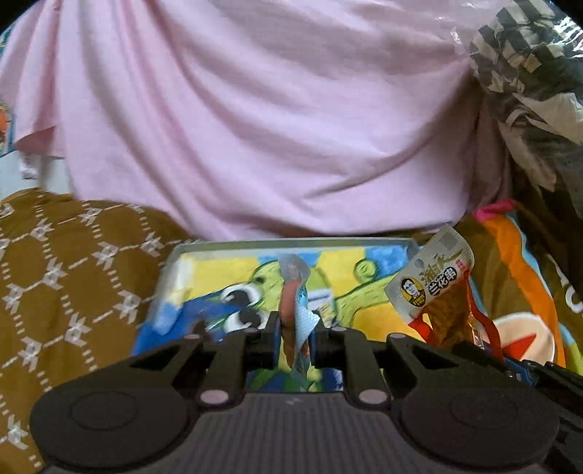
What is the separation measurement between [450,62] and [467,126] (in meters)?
0.128

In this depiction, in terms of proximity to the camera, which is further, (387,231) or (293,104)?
(387,231)

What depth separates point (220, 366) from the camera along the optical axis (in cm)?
7.2

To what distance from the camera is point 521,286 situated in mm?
273

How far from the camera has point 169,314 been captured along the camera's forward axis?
0.299m

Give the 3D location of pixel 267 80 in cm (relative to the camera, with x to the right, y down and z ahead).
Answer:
(-3.9, -25.2, 33.6)

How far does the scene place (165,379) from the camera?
0.205 ft

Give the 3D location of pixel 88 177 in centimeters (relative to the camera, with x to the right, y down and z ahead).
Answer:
(-33.2, -12.2, 32.9)

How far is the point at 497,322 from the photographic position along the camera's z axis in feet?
0.874

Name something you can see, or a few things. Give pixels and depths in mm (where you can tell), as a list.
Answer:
- small light-blue snack packet (301,321)
- brown patterned blanket (69,291): 232 mm

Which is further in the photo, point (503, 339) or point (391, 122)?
point (391, 122)

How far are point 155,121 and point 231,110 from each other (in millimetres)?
115

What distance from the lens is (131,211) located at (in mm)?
331

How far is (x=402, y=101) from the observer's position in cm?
36.9

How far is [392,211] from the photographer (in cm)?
41.2

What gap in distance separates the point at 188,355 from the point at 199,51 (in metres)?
0.413

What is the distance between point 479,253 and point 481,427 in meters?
0.379
